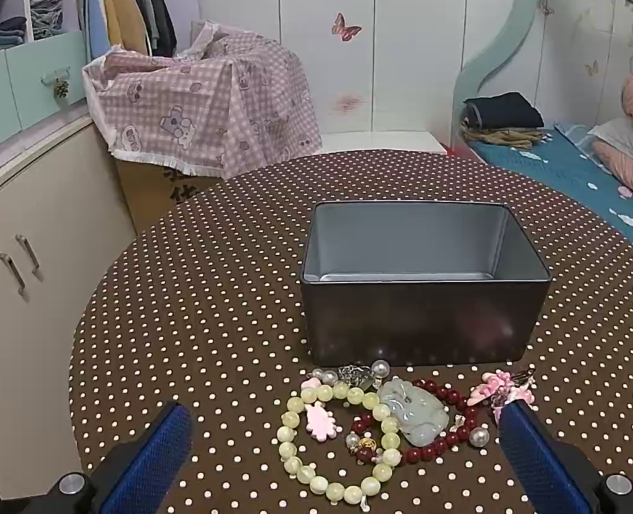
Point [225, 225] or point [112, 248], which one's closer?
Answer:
Point [225, 225] is nearer the lens.
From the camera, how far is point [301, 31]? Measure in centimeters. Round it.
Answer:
About 147 centimetres.
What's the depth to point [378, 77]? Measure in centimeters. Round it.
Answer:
Maybe 158 centimetres.
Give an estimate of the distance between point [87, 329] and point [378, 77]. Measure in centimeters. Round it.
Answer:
Around 164 centimetres.
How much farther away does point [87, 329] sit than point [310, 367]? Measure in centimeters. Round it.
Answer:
It's 5 centimetres farther away.
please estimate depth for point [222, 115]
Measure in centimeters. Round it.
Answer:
Depth: 93 centimetres.
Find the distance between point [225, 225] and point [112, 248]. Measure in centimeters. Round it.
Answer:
Around 85 centimetres.
